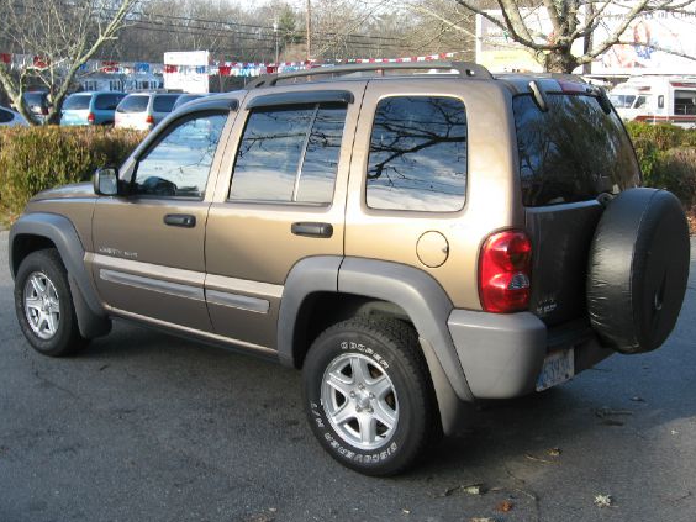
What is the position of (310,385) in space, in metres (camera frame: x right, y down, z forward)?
(-0.19, 0.63, 4.27)

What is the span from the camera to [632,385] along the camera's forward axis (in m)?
5.45

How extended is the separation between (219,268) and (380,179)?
1159 millimetres

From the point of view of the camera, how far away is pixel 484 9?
1262cm

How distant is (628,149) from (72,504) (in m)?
3.49

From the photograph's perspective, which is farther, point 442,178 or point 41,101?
point 41,101

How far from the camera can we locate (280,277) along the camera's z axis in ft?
14.4

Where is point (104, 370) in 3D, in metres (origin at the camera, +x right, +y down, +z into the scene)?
(-1.65, 0.74, 5.72)

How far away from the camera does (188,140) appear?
508cm

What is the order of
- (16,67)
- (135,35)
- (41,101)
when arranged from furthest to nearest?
(135,35), (41,101), (16,67)

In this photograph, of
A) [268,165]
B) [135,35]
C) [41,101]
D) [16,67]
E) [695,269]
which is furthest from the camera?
[135,35]

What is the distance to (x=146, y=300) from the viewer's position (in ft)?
17.0

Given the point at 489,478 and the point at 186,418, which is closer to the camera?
the point at 489,478

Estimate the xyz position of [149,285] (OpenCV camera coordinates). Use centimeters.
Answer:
(-120, 15, 510)

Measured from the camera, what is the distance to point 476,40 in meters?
13.2

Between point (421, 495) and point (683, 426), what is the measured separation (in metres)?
1.78

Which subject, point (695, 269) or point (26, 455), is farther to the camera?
point (695, 269)

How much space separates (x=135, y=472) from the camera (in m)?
4.15

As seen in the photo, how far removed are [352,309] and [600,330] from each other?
1224 mm

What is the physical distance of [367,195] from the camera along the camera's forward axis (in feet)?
13.4

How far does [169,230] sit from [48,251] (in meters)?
1.47

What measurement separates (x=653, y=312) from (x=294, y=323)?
177 cm

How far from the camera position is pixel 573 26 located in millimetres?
11486
